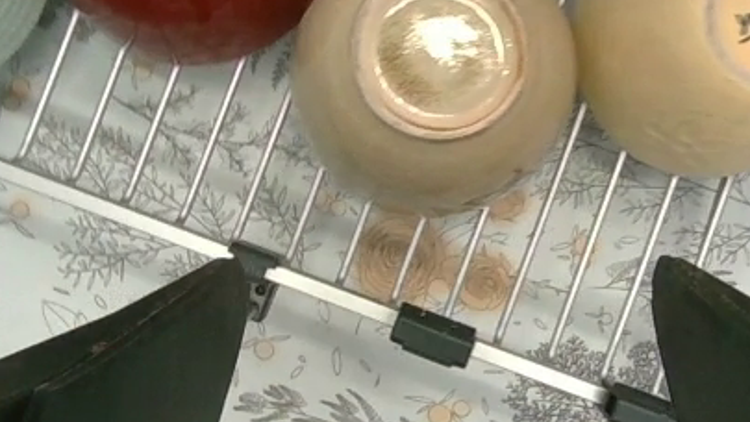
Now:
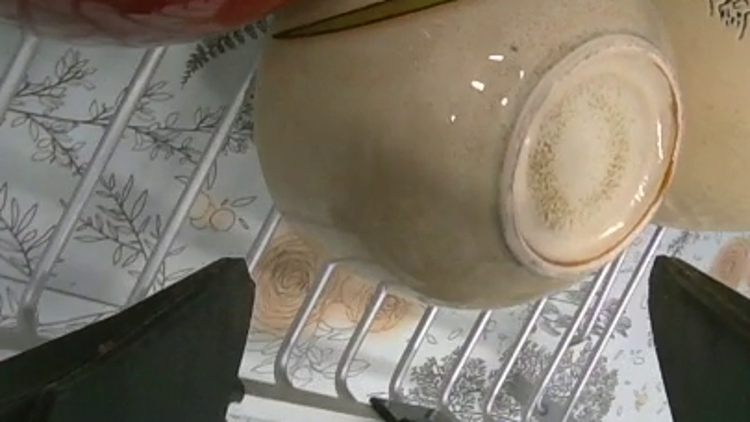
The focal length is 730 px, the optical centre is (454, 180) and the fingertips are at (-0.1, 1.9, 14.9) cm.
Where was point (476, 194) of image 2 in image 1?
[343, 80]
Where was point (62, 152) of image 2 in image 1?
[235, 163]
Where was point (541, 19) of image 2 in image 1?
out of view
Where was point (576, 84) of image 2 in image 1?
[399, 0]
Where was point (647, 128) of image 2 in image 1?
[486, 26]
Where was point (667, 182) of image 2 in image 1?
[523, 65]
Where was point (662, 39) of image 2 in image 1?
out of view
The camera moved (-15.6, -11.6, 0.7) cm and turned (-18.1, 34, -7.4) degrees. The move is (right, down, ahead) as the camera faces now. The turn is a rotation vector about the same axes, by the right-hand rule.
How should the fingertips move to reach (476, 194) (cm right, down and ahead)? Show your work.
Match in image 1: (343, 80)
Lens distortion: small
Corrected for the turn = (343, 80) rotated by (18.1, -34, 7.4) degrees = (-236, -330)
Parallax in x = -236 - 476 = -712 px
Pixels from centre = -236 - 454 = -690 px
Depth = (focal length * move right - pixels from centre * move ahead) / parallax = (730 * (-15.6) - (-690) * 0.7) / (-712) = (-11388 - (-483)) / (-712) = -10905 / (-712) = 15.3 cm
Right of the camera = (x - centre x) * depth / focal length = (476 - 454) * 15.3 / 730 = 0.5 cm
Down from the camera = (y - centre y) * depth / focal length = (194 - 180) * 15.3 / 730 = 0.3 cm
Offset = (right, down, depth) - fingertips = (0.5, 0.3, 15.3) - (-0.1, 1.9, 14.9) = (0.6, -1.6, 0.4) cm
Between the fingers? maybe
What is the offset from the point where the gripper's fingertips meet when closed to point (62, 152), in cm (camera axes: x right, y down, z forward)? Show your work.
Match in image 1: (235, 163)
Lens distortion: small
Corrected for the turn = (235, 163) rotated by (18.1, -34, 7.4) degrees = (-473, -253)
Parallax in x = -473 - 62 = -535 px
Pixels from centre = -473 - 454 = -927 px
Depth = (focal length * move right - pixels from centre * move ahead) / parallax = (730 * (-15.6) - (-927) * 0.7) / (-535) = (-11388 - (-648.9)) / (-535) = -10739.1 / (-535) = 20.1 cm
Right of the camera: about -10.9 cm
Down from the camera: about -0.8 cm
Offset = (right, down, depth) - fingertips = (-10.9, -0.8, 20.1) - (-0.1, 1.9, 14.9) = (-10.8, -2.7, 5.2) cm
Between the fingers? no
